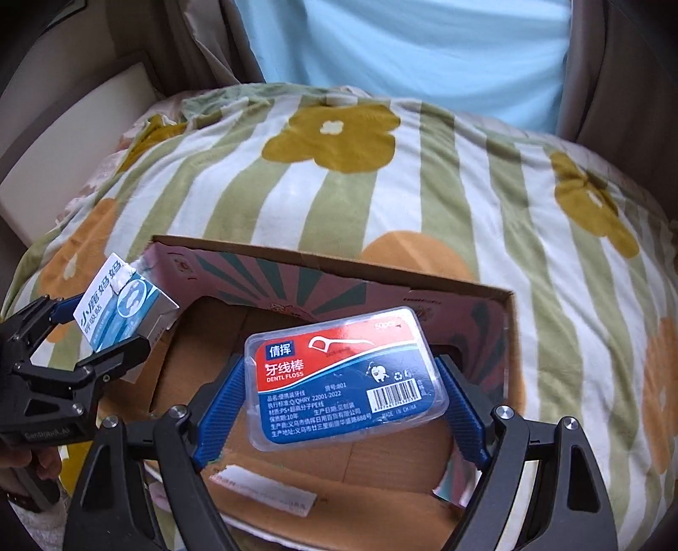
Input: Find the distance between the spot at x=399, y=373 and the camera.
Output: 3.7 inches
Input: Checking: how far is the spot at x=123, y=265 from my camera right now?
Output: 5.7 inches
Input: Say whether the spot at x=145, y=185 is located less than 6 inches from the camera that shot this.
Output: No
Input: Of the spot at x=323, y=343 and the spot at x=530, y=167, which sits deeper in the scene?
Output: The spot at x=530, y=167
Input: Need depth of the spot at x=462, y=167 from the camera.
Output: 14.6 inches
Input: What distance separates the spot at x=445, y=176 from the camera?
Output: 13.9 inches
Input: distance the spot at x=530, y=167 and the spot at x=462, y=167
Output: 6.7 inches
